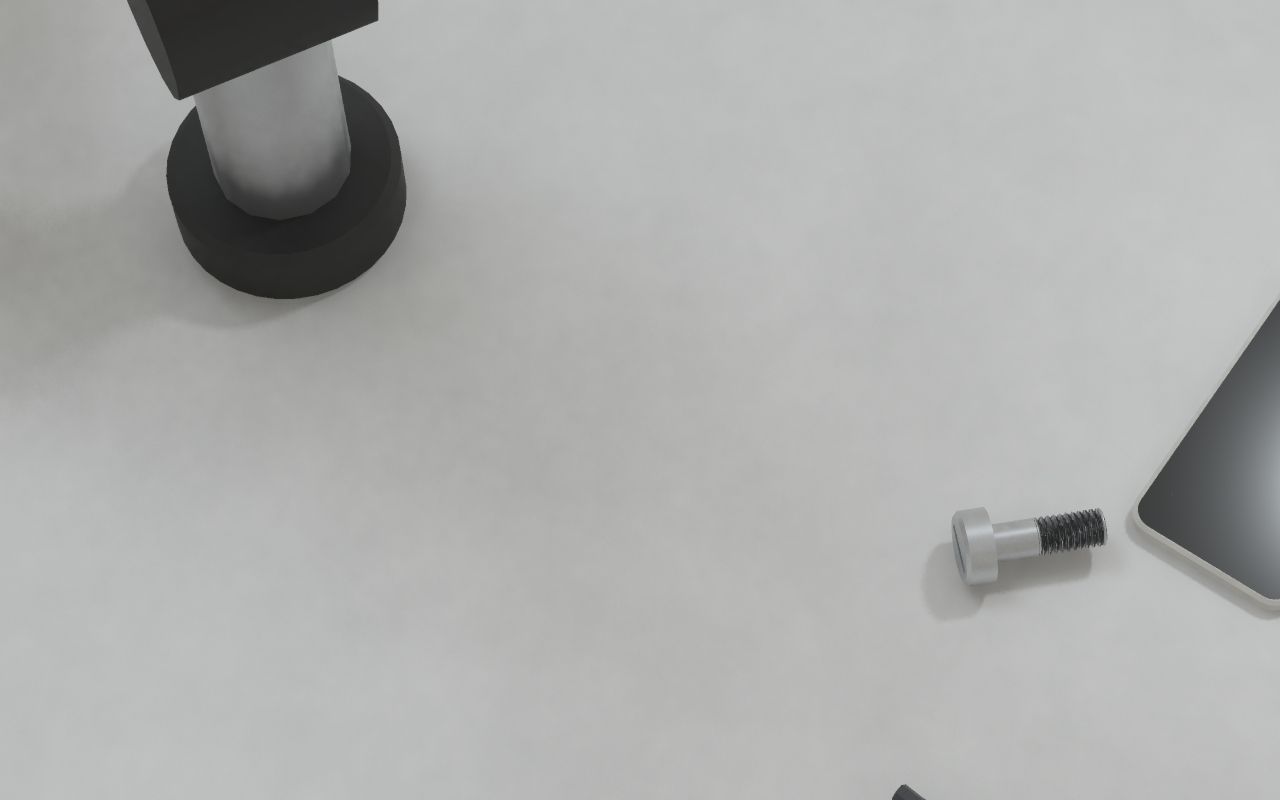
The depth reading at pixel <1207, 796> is 115 centimeters.
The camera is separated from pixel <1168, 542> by 119 centimeters.
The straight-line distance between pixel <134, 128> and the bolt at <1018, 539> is 43 centimeters.
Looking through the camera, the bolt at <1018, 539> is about 118 centimeters away.
